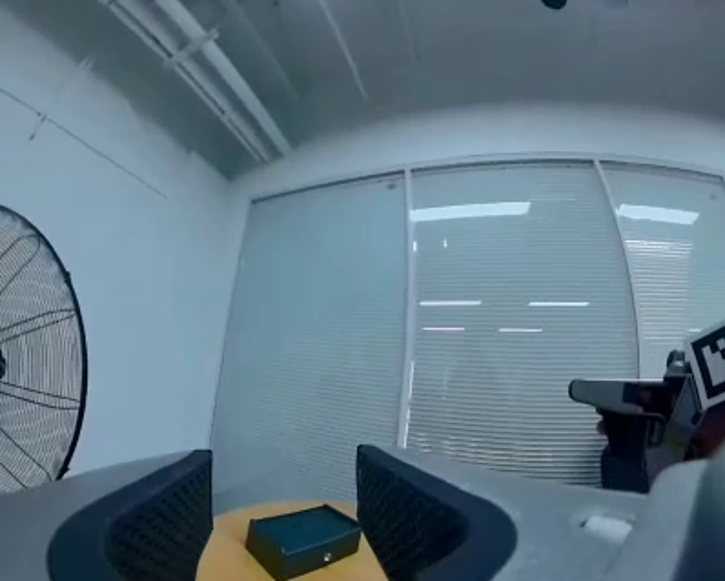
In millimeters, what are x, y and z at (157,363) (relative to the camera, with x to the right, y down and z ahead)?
(-1186, 431, 1290)

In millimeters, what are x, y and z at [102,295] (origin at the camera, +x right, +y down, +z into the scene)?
(-1310, 9, 1014)

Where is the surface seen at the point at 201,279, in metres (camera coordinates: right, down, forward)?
(-1.126, -0.091, 1.724)

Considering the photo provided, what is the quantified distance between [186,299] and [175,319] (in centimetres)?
17.0

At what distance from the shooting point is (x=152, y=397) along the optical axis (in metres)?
1.216

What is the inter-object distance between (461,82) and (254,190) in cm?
176.8

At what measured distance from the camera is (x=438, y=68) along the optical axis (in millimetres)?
1941

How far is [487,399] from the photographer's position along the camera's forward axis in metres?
1.189

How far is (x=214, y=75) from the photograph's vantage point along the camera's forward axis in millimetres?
1319

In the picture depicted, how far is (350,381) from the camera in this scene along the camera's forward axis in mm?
1351

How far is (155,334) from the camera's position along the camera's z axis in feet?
4.288

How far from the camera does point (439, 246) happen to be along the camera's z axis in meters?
1.482

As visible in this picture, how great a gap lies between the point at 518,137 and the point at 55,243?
2605 mm

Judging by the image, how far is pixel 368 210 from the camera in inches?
65.52

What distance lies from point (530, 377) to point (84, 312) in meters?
2.137

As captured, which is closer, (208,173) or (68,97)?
(68,97)

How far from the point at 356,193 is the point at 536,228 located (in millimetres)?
1038

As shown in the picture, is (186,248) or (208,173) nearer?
(186,248)

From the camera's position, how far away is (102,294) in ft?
3.331

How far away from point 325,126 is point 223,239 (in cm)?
120.1

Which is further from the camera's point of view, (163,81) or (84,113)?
(163,81)
